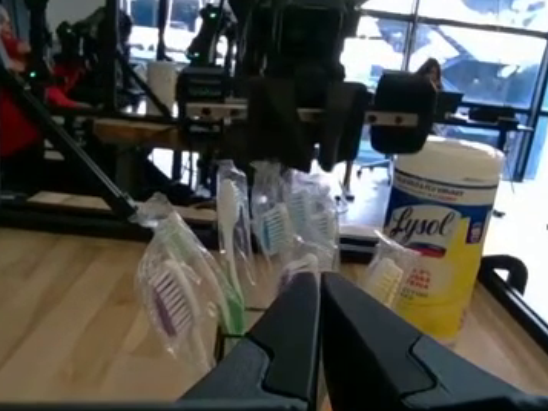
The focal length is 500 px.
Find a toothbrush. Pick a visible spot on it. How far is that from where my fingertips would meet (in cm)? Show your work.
Where the fingertips would meet: at (328, 298), depth ≈ 10.9 cm
Toothbrush: at (175, 307), depth ≈ 19.4 cm
Ahead = object depth − fingertip depth = 19.4 − 10.9 = 8.5 cm
Right of the fingertips ≈ -5.1 cm
Down from the fingertips ≈ 1.8 cm
Total distance = √(ahead² + right² + down²) = √(8.5² + (-5.1)² + 1.8²) = 10.1 cm
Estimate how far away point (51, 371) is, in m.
0.420
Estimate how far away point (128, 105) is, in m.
1.943
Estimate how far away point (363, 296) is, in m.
0.093
